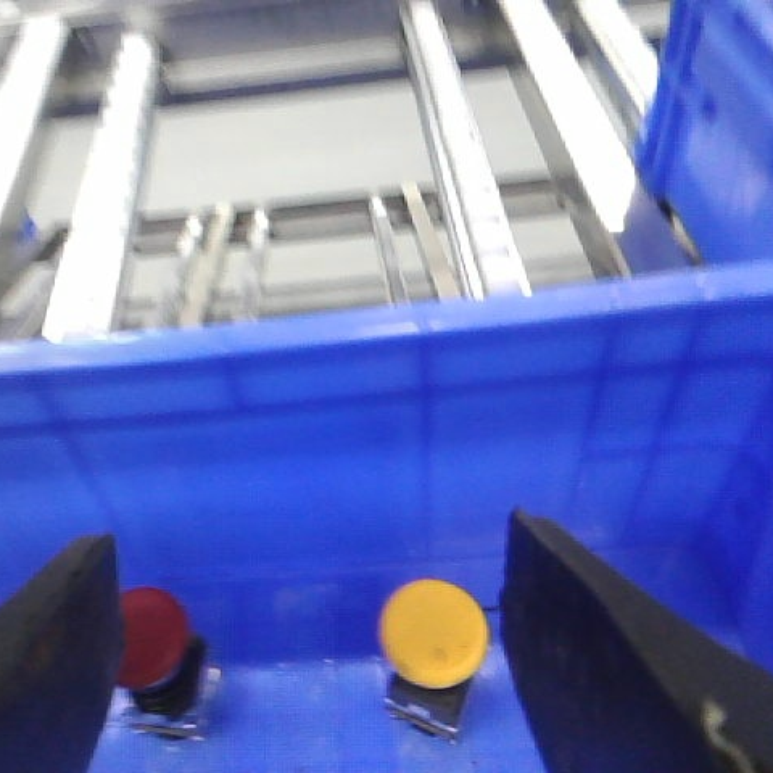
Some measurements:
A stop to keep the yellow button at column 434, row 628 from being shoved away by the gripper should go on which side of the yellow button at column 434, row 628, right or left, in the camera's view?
Right
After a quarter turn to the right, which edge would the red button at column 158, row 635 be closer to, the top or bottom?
Top
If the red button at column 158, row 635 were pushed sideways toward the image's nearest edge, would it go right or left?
Left
